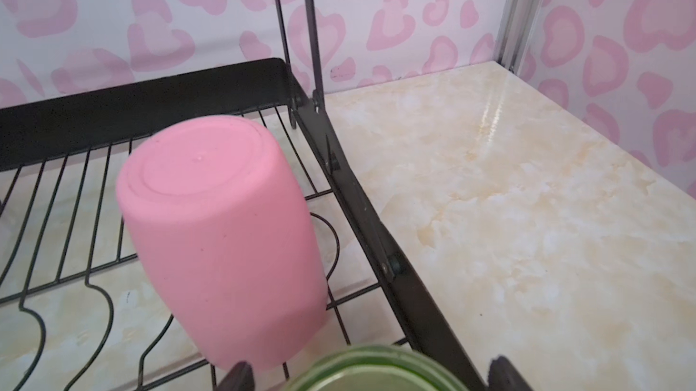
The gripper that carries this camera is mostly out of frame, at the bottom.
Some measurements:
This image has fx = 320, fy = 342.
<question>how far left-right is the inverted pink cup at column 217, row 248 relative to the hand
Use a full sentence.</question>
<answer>Relative to the jaws, the side-to-side position of the inverted pink cup at column 217, row 248 is 5 cm left.</answer>
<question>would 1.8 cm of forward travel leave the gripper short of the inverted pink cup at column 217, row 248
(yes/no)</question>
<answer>Yes</answer>
